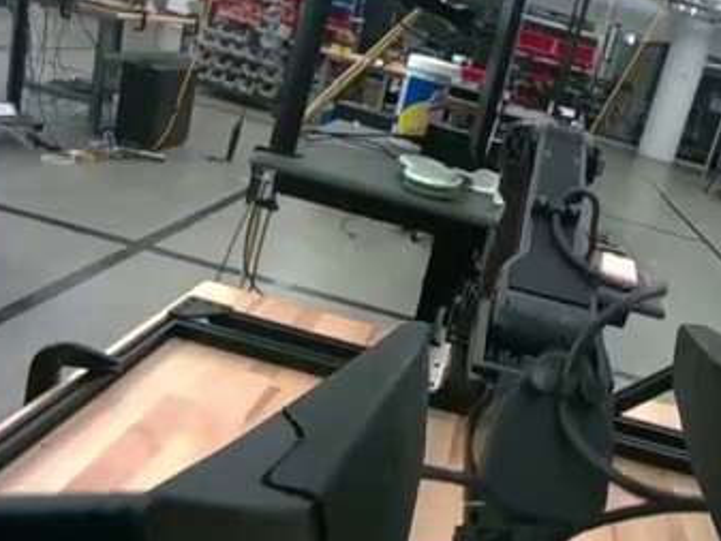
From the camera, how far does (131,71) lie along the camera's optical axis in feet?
14.858

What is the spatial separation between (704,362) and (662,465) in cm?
87.8

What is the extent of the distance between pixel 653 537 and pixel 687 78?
15.746 feet

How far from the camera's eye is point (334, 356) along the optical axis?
102.1cm

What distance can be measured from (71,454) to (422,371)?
0.730 meters

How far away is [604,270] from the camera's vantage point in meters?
0.387

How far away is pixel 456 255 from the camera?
1.182m

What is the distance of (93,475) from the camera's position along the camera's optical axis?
0.719 meters

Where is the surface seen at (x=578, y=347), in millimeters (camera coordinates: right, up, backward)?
(97, -35, -299)

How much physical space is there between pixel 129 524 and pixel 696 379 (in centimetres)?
7.8

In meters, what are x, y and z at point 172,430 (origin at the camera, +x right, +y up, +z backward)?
(-0.196, -0.171, -0.802)

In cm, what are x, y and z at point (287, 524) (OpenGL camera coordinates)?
(-0.5, -1.9, -5.5)

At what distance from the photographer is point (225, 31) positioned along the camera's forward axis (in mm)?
5107

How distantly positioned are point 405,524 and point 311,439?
0.027m

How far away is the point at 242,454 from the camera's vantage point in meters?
0.070

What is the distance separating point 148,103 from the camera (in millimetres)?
4614

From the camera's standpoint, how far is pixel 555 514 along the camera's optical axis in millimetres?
281

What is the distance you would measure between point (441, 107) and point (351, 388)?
5.885ft
